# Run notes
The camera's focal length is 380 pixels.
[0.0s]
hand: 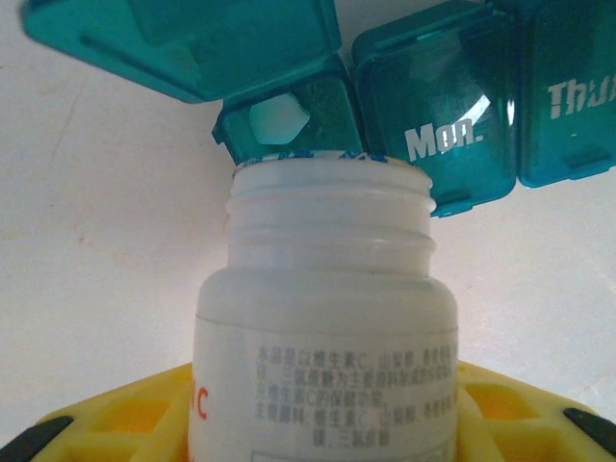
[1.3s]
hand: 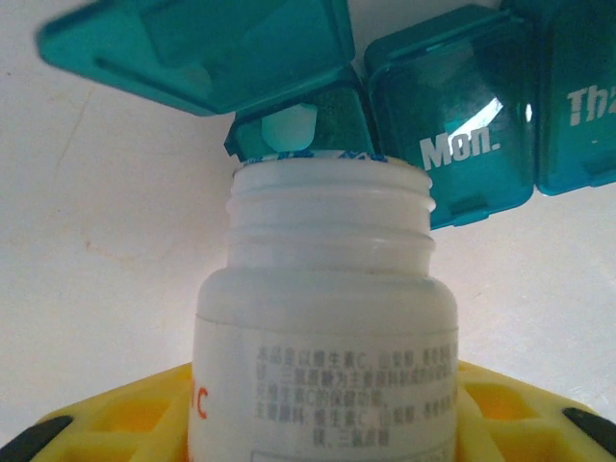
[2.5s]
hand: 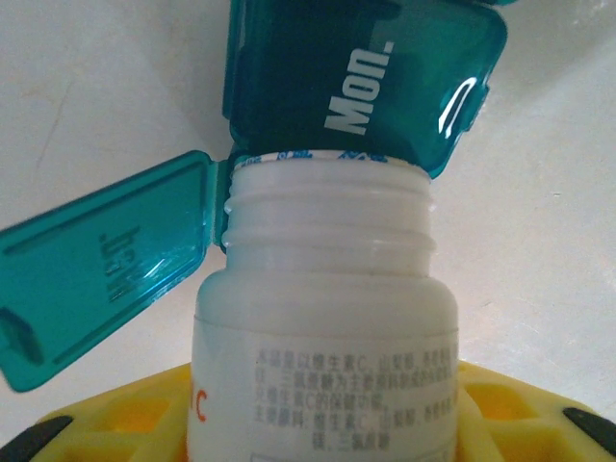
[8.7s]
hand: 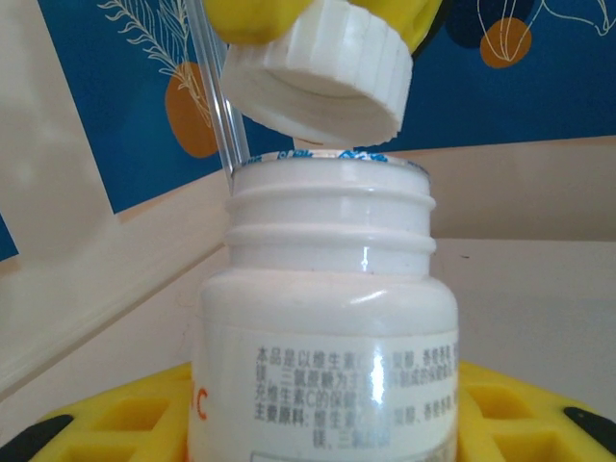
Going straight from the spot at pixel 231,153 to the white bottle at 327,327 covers 71.9 centimetres.
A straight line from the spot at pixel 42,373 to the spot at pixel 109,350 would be 6.8 centimetres long.
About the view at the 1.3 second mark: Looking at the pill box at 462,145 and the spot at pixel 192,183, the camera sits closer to the pill box at 462,145.
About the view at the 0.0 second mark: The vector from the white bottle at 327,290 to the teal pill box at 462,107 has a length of 5.1 centimetres.
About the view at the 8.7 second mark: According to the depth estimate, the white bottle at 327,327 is 4.7 centimetres from the camera.
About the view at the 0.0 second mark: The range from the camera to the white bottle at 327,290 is 5.4 centimetres.
